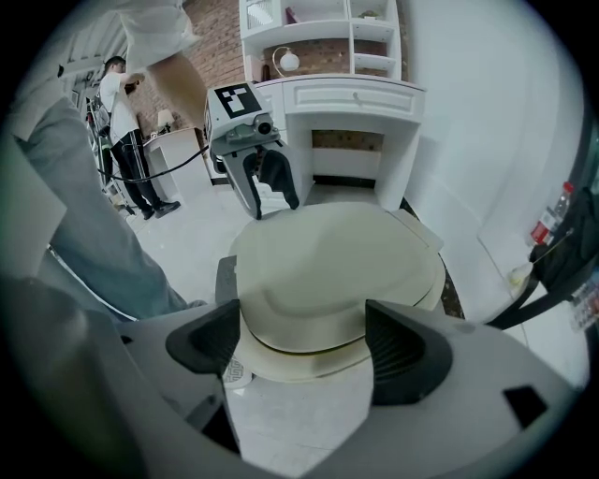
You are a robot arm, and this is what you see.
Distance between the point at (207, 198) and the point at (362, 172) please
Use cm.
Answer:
167.8cm
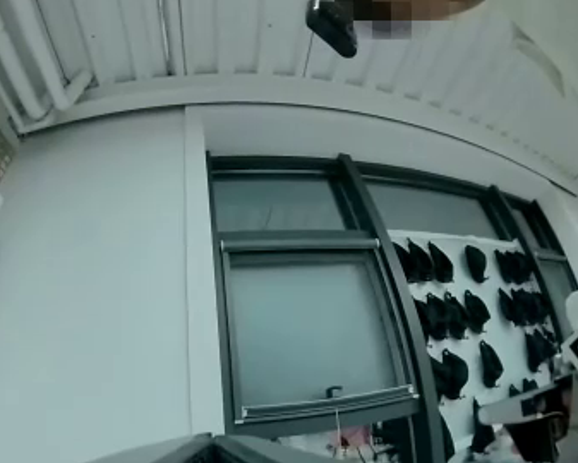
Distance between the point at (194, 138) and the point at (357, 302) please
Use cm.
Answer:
120.2cm
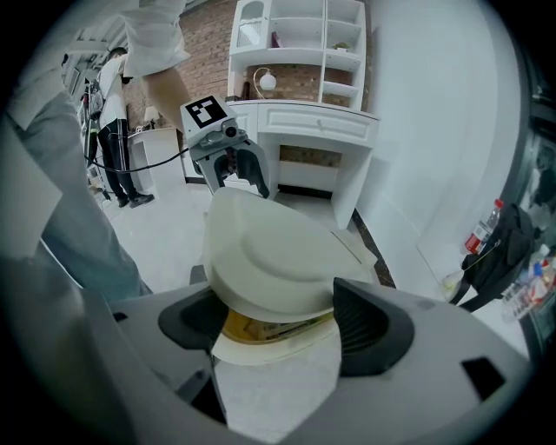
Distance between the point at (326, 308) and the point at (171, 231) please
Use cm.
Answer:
121.4cm
